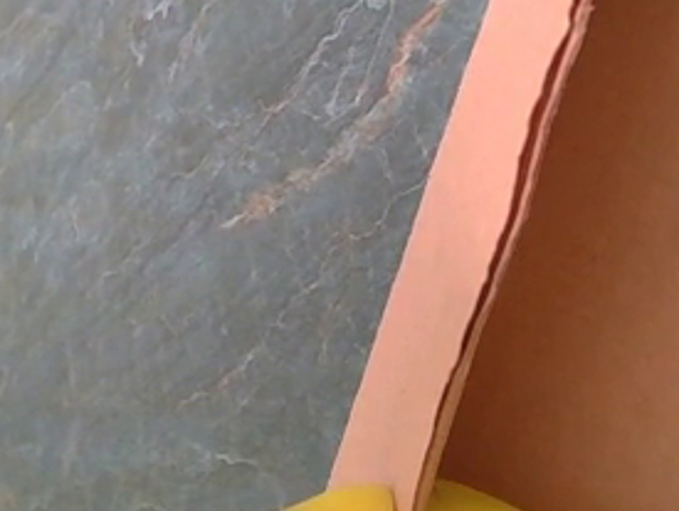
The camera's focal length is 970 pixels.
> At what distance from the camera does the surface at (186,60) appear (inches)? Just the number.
15.1
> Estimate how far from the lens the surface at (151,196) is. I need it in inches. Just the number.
15.5
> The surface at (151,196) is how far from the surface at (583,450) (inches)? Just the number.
12.6
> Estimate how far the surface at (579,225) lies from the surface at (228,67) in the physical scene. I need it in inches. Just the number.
11.0
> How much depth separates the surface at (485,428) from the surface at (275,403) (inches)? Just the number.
8.4
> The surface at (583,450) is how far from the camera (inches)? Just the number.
3.6
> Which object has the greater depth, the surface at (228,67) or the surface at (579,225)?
surface at (228,67)
